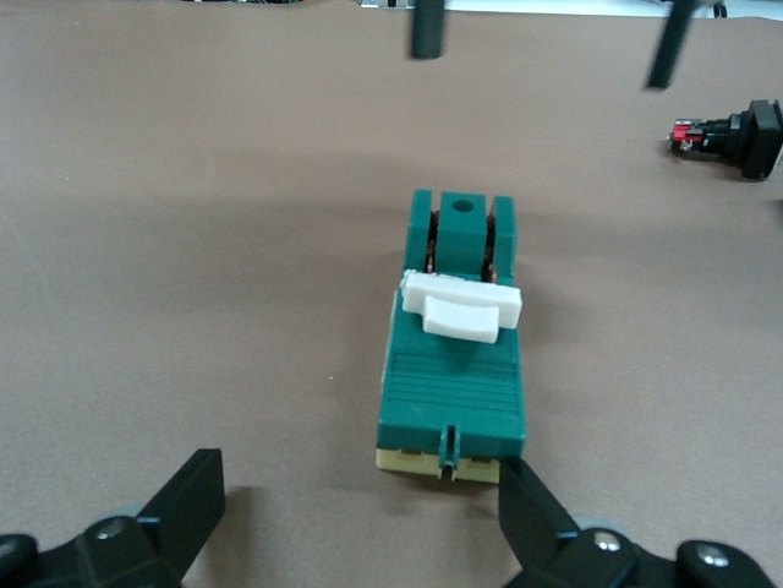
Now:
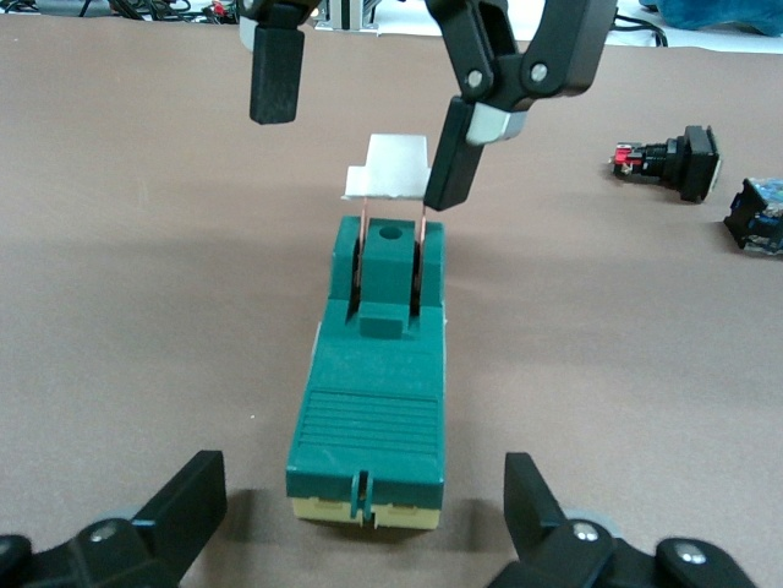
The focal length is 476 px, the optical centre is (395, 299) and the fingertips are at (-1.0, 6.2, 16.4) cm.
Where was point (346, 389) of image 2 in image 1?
[429, 351]
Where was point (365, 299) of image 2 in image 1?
[439, 269]
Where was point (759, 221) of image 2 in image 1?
out of view
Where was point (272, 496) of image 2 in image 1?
[354, 450]
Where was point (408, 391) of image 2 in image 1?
[487, 355]
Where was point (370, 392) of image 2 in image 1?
[451, 355]
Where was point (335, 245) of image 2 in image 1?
[411, 217]
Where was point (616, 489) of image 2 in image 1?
[682, 454]
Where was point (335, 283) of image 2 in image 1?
[411, 253]
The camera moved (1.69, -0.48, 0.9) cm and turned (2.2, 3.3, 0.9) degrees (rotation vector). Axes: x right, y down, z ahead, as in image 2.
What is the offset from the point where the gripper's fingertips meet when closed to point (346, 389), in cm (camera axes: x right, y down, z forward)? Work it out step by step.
In image 1: (429, 351)
Lens distortion: small
With the camera's turn undone = (429, 351) rotated by (-2.2, -3.3, -0.9) degrees = (403, 369)
Disparity in x = 403 − 346 = 57 px
Pixels from centre = 403 − 395 = 8 px
Depth = (focal length × move right − pixels from centre × move ahead) / disparity = (476 × 1.69 − 8 × 0.9) / 57 = (804.44 − 7.2) / 57 = 797.24 / 57 = 14.0 cm
Right of the camera = (x − centre x) × depth / focal length = (346 − 395) × 14.0 / 476 = -1.4 cm
Down from the camera = (y − centre y) × depth / focal length = (389 − 299) × 14.0 / 476 = 2.6 cm
Offset = (right, down, depth) − fingertips = (-1.4, 2.6, 14.0) − (-1.0, 6.2, 16.4) = (-0.4, -3.6, -2.4) cm
Between the fingers? no
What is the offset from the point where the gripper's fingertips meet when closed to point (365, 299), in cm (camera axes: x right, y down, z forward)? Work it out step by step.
In image 1: (439, 269)
Lens distortion: small
With the camera's turn undone = (439, 269) rotated by (-2.2, -3.3, -0.9) degrees = (411, 287)
Disparity in x = 411 − 365 = 46 px
Pixels from centre = 411 − 395 = 16 px
Depth = (focal length × move right − pixels from centre × move ahead) / disparity = (476 × 1.69 − 16 × 0.9) / 46 = (804.44 − 14.4) / 46 = 790.04 / 46 = 17.2 cm
Right of the camera = (x − centre x) × depth / focal length = (365 − 395) × 17.2 / 476 = -1.1 cm
Down from the camera = (y − centre y) × depth / focal length = (299 − 299) × 17.2 / 476 = 0.0 cm
Offset = (right, down, depth) − fingertips = (-1.1, 0.0, 17.2) − (-1.0, 6.2, 16.4) = (-0.1, -6.2, 0.8) cm
Between the fingers? no
